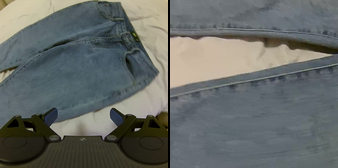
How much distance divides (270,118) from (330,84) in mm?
94

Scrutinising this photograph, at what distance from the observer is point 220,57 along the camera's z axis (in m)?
0.369

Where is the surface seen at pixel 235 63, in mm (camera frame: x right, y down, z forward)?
(-30, -33, 361)

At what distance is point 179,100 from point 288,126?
159 mm

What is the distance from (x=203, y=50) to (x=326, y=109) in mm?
224

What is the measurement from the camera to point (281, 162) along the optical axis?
265mm

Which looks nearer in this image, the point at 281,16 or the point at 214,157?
the point at 214,157

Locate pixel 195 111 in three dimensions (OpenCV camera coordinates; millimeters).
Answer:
(-81, 36, 303)

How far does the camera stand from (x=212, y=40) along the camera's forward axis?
0.386 m

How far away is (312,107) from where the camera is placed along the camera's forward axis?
0.945ft

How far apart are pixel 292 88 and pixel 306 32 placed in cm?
11.8

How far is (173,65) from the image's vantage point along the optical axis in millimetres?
367

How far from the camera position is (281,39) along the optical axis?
367 millimetres

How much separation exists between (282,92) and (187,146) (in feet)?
0.485

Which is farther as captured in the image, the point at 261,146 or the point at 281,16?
the point at 281,16

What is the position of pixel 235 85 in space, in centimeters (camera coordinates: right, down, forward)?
(-2.6, 0.2, 31.0)

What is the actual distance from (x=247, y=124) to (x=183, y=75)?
143mm

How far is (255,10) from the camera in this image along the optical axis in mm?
405

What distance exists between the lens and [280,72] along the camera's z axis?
1.018 ft

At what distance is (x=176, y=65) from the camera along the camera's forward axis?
366mm

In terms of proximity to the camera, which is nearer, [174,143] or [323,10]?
[174,143]
